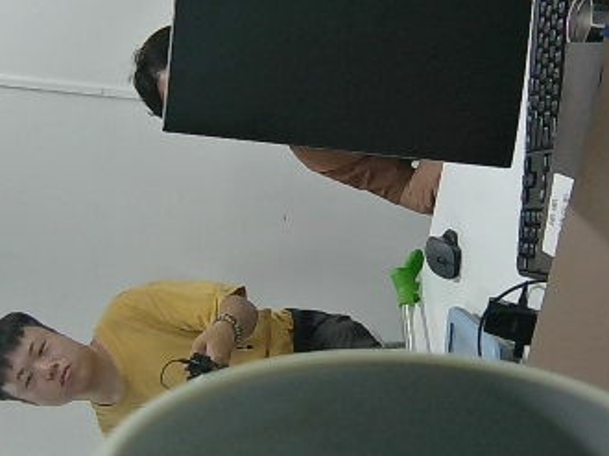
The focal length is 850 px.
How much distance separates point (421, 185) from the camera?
1771 millimetres

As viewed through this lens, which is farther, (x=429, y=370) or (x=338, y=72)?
(x=338, y=72)

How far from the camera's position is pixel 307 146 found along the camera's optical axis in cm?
73.7

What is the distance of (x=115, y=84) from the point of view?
2592 mm

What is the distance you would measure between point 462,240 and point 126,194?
1.635 metres

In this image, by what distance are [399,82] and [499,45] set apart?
0.325 feet

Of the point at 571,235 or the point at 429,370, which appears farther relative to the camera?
the point at 571,235

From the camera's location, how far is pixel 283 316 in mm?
2168

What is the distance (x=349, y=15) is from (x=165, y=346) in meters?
1.517

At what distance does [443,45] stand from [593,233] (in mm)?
210

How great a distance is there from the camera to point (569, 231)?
2.370ft

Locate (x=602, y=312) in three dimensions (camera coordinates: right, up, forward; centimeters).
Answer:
(23.0, -6.5, 65.9)

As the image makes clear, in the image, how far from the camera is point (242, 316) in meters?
2.031

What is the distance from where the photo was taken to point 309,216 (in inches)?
111.52

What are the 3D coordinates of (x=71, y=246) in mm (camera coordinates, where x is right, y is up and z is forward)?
(-761, -60, 2786)

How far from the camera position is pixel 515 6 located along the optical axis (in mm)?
761

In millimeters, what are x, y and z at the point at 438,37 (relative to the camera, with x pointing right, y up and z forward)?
(119, 169, 750)

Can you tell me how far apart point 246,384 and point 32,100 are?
2590 millimetres

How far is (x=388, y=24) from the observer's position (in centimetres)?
74.0

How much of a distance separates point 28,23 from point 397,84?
202.0 centimetres
